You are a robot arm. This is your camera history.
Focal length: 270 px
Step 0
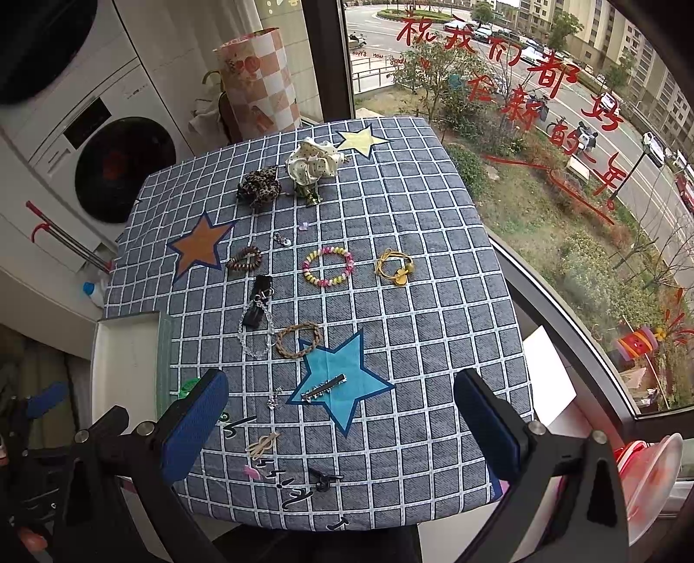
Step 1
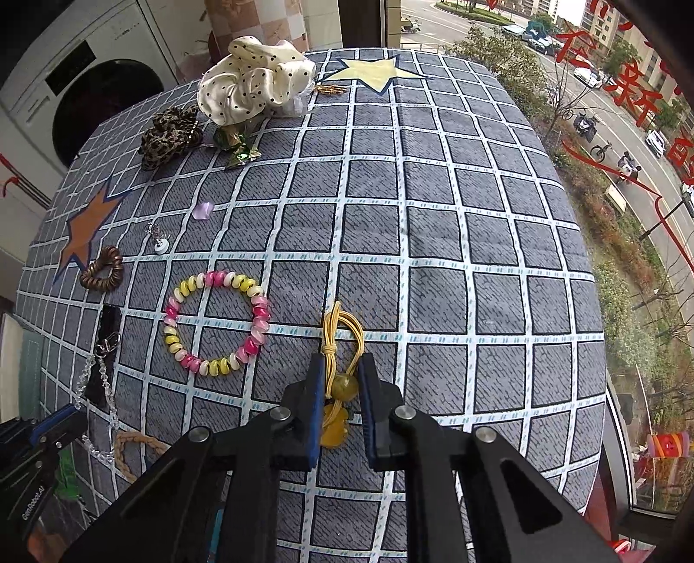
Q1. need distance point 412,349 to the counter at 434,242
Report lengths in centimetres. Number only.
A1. 6.5

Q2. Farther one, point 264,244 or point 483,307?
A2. point 264,244

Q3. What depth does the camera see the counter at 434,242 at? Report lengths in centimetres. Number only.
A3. 15.1

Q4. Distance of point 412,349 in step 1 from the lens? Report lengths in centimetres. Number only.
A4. 13.5

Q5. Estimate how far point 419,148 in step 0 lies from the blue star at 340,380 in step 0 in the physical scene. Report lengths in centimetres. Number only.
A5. 47.9

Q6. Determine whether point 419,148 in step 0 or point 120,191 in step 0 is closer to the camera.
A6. point 419,148 in step 0

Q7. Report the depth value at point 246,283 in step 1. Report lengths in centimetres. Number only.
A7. 14.8

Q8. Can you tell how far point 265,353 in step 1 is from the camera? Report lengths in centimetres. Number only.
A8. 14.0

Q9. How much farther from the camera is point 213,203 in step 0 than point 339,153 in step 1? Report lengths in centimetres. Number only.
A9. 29.8

